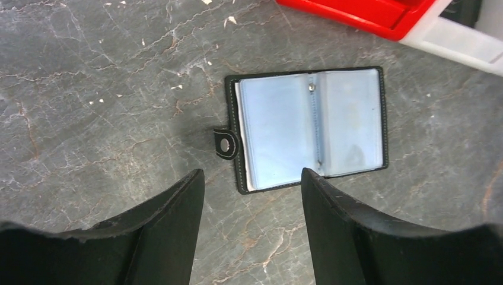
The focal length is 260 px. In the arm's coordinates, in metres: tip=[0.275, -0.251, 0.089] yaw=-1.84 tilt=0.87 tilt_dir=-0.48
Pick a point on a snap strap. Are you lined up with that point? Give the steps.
Snap strap: at (225, 142)
Where the gripper would land, going straight down: (232, 161)
Offset right in the picture ≈ -0.011 m
Offset up in the picture ≈ 0.018 m
Picture right, in the arm's axes = (cos(yaw), sin(yaw)) = (cos(-1.84), sin(-1.84)) = (-0.266, -0.964)
Picture up, in the arm's axes = (-sin(yaw), cos(yaw)) = (0.964, -0.266)
Move = offset right × picture right + offset up × picture up = -0.011 × (-0.266, -0.964) + 0.018 × (0.964, -0.266) = (0.020, 0.006) m
New position = tip + move = (0.275, -0.251) + (0.020, 0.006) = (0.295, -0.245) m
Length of the move = √(0.020² + 0.006²) = 0.021 m
Lined up (within 0.02 m)? 0.021 ≥ 0.02, so no
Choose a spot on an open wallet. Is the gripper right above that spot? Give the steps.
Open wallet: at (308, 127)
Where the gripper would land, going straight down: (232, 161)
Offset right in the picture ≈ 0.068 m
Offset up in the picture ≈ 0.029 m
Picture right, in the arm's axes = (cos(yaw), sin(yaw)) = (cos(-1.84), sin(-1.84)) = (-0.266, -0.964)
Picture up, in the arm's axes = (-sin(yaw), cos(yaw)) = (0.964, -0.266)
Move = offset right × picture right + offset up × picture up = 0.068 × (-0.266, -0.964) + 0.029 × (0.964, -0.266) = (0.010, -0.073) m
New position = tip + move = (0.275, -0.251) + (0.010, -0.073) = (0.285, -0.324) m
Length of the move = √(0.010² + (-0.073)²) = 0.074 m
Lined up (within 0.02 m)? 0.074 ≥ 0.02, so no
